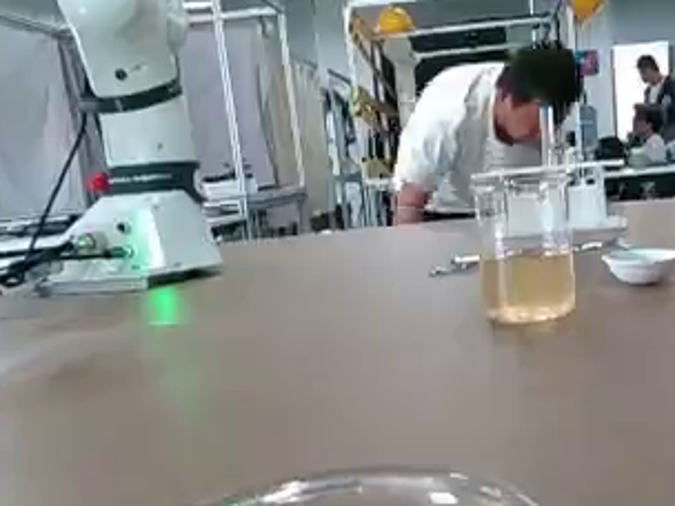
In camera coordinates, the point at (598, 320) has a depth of 599mm.
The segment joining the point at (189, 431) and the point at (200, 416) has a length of 28mm.
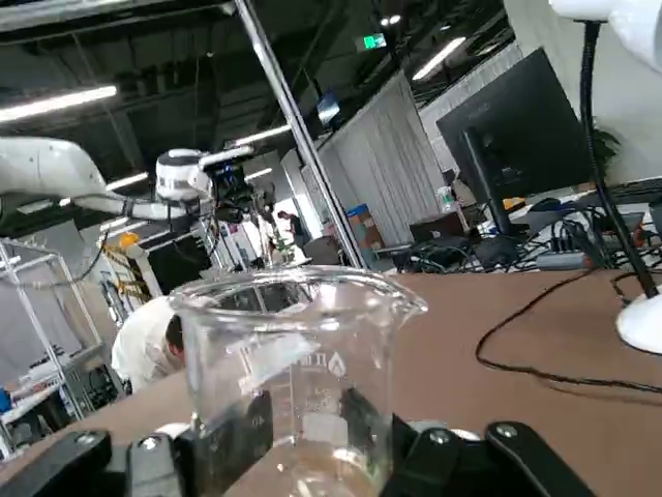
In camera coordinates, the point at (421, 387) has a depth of 499mm.
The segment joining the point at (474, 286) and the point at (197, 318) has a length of 764mm.
